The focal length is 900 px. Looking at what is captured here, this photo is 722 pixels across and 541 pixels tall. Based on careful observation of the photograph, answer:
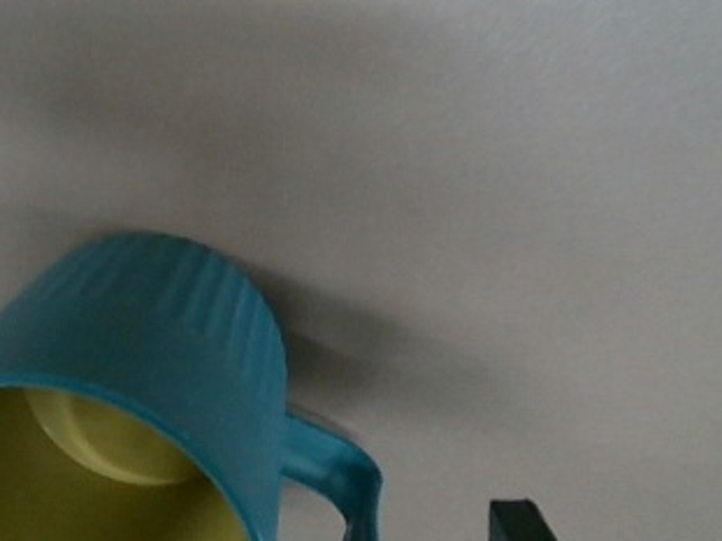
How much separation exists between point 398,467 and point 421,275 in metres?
0.054

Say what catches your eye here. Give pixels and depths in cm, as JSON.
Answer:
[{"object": "cup", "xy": [145, 400], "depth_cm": 15.0}]

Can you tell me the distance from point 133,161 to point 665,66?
12.8cm

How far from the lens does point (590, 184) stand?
22.0 cm

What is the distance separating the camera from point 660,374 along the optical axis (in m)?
0.237

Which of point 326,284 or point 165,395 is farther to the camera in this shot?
point 326,284

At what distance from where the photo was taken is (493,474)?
24.5 centimetres

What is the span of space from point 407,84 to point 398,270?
4.6cm

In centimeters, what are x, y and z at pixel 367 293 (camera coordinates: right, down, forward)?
(0.1, 0.5, 22.8)

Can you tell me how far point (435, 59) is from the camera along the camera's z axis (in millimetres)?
209

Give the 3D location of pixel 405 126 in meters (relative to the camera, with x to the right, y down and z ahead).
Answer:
(0.010, -0.035, 0.214)

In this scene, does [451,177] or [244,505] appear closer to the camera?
[244,505]

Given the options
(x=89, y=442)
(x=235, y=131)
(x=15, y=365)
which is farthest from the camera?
(x=89, y=442)

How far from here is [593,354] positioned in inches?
9.22

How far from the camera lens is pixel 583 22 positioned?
20.7cm

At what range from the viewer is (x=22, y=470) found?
22.1 cm

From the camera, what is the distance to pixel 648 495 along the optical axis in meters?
0.248

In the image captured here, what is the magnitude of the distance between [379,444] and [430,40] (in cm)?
10.5
